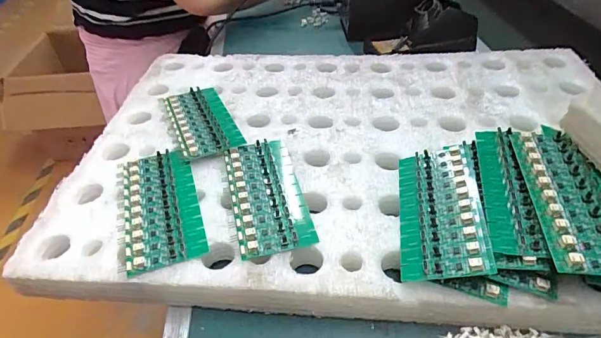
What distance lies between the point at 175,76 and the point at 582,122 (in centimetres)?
45.1

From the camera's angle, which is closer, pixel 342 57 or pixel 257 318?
pixel 257 318

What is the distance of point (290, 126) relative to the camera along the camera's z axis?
17.36 inches

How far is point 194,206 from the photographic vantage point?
1.159 ft

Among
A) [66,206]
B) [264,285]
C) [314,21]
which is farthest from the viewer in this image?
[314,21]

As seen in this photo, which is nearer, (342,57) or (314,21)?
(342,57)

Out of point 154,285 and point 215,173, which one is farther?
point 215,173

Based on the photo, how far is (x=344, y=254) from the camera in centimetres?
31.4

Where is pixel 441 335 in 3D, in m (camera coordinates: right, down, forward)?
(0.102, 0.120, 0.292)

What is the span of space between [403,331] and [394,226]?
80 mm

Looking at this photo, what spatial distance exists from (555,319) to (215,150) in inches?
12.32

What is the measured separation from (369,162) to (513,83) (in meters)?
0.227

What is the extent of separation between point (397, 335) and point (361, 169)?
150 millimetres

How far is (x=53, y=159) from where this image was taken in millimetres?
1722

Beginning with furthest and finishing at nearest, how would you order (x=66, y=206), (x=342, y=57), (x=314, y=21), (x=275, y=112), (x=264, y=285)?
(x=314, y=21) → (x=342, y=57) → (x=275, y=112) → (x=66, y=206) → (x=264, y=285)

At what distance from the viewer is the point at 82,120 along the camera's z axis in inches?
52.79

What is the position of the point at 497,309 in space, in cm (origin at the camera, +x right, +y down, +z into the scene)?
(13.6, 9.7, 27.9)

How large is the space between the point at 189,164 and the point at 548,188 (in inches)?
12.06

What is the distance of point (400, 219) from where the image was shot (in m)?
0.337

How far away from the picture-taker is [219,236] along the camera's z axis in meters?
0.331

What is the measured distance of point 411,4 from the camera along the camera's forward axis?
2.001ft

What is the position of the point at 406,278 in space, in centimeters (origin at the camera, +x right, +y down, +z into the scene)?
(7.6, 7.9, 29.1)

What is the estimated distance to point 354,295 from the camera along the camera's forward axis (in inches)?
11.32
